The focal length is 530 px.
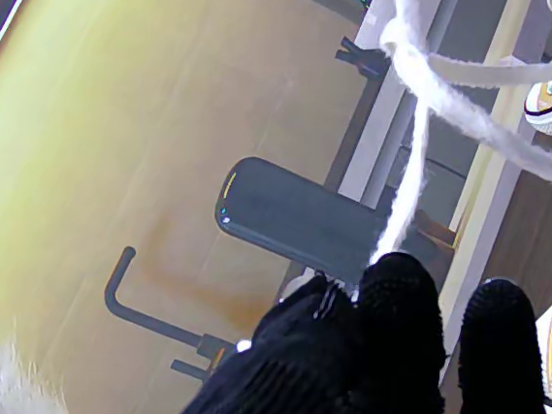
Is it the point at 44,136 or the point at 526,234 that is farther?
the point at 44,136

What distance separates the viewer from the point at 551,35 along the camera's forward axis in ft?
1.878

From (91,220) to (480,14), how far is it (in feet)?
1.569

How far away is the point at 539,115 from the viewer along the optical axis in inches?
17.32

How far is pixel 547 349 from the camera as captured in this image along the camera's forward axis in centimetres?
21.9

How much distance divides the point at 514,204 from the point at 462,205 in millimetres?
88

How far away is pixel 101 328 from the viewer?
1.759 ft

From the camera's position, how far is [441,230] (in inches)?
21.36

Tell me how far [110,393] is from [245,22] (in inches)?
15.50

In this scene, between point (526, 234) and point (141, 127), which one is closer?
point (526, 234)

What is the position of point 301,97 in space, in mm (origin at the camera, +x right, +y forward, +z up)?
(30, 576, 114)

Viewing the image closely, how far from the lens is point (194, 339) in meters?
0.529

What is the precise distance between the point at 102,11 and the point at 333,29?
232 mm

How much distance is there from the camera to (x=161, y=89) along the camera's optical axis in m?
0.577

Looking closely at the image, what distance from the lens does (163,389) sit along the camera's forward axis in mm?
521

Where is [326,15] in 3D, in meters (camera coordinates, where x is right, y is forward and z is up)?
(0.058, 0.594, 0.206)

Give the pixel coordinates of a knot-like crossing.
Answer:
[404,59]

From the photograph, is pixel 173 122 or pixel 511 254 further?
pixel 173 122
